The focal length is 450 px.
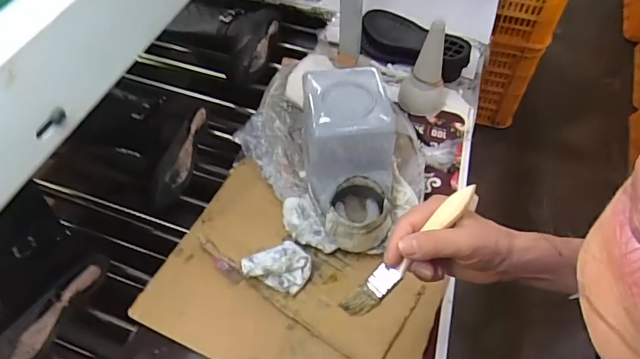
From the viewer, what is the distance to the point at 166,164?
64.9 cm

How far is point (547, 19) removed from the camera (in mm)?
1297

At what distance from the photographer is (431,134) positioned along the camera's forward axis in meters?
0.682

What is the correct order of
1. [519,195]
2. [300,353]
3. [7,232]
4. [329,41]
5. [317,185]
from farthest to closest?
1. [519,195]
2. [329,41]
3. [7,232]
4. [317,185]
5. [300,353]

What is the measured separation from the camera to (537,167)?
1.775 metres

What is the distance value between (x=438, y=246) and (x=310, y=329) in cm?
20.4

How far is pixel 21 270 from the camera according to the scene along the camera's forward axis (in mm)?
573

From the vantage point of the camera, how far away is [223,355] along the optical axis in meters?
0.488

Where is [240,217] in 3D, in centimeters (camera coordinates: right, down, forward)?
(-10.4, 5.0, 58.9)

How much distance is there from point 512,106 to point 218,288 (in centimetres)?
142.2

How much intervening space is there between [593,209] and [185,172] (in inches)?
68.92

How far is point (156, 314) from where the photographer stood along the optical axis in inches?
20.48

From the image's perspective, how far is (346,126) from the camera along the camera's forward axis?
508 mm

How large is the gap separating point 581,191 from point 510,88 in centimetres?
61.3

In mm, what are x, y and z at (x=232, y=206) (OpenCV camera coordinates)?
(-117, 36, 603)

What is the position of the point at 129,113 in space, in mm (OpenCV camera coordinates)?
(-304, -105, 719)

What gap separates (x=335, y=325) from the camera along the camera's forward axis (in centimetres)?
49.4

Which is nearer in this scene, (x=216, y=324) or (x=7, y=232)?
(x=216, y=324)

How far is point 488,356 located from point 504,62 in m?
0.902

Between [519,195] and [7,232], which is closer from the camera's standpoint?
[7,232]

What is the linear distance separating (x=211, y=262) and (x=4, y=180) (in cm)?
26.8

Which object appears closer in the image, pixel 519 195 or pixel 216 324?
pixel 216 324

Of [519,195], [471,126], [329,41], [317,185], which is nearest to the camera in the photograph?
[317,185]
